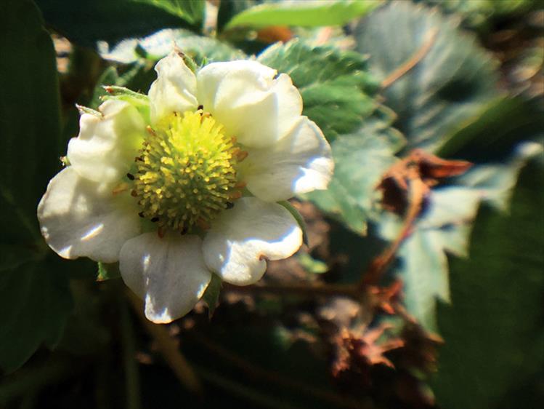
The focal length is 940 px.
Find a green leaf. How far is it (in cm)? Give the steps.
Location: (165, 46)
Endpoints: (99, 47), (240, 50)
Apparent span = √((240 − 99)² + (50 − 47)²) = 141 px
Physical span ≈ 1.6 cm
Distance = focal length × physical span / apparent span = 940 × 1.6 / 141 = 10.7 cm
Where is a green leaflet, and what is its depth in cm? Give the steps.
Location: (326, 84)
Endpoints: (275, 44), (367, 116)
Apparent span = √((367 − 275)² + (116 − 44)²) = 117 px
Physical span ≈ 1.3 cm
Distance = focal length × physical span / apparent span = 940 × 1.3 / 117 = 10.4 cm
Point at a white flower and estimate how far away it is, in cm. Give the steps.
Location: (188, 181)
Endpoints: (55, 251), (306, 118)
Apparent span = √((306 − 55)² + (251 − 118)²) = 284 px
Physical span ≈ 2.7 cm
Distance = focal length × physical span / apparent span = 940 × 2.7 / 284 = 8.9 cm
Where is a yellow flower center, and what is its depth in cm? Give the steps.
Location: (186, 172)
Endpoints: (168, 227), (205, 113)
Apparent span = √((205 − 168)² + (227 − 113)²) = 120 px
Physical span ≈ 1.2 cm
Distance = focal length × physical span / apparent span = 940 × 1.2 / 120 = 9.4 cm
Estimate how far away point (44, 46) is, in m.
0.10
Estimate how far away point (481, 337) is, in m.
0.11
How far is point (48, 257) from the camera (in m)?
0.11
